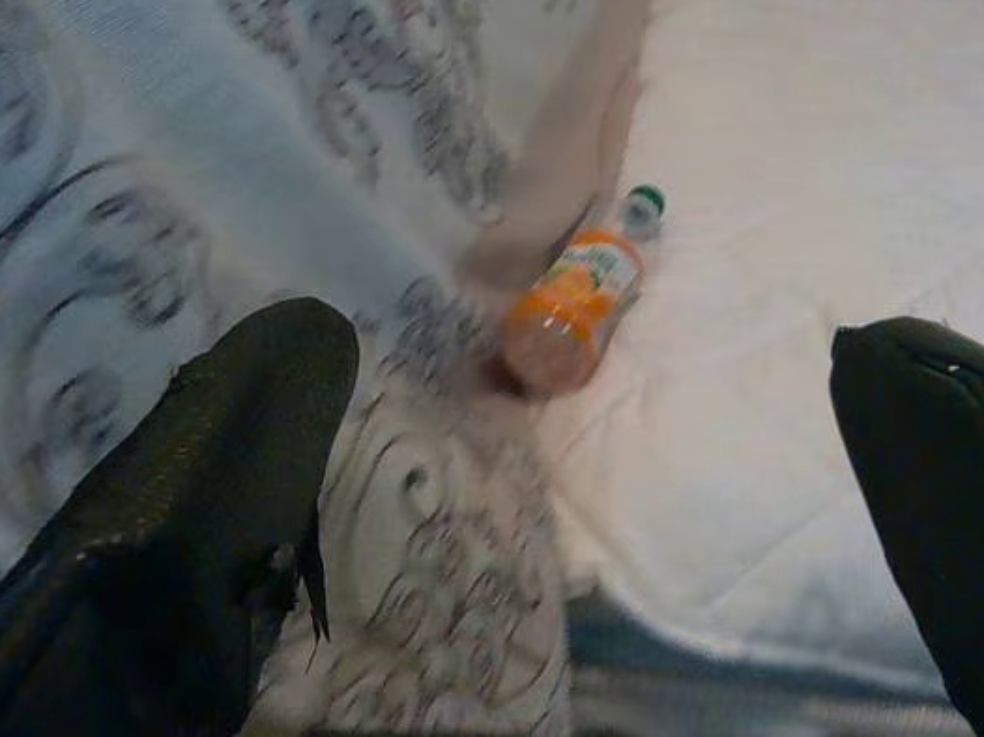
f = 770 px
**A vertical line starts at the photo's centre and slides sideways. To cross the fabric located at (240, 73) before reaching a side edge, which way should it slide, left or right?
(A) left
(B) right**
(A) left

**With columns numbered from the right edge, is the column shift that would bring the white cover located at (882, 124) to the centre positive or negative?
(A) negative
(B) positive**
(B) positive

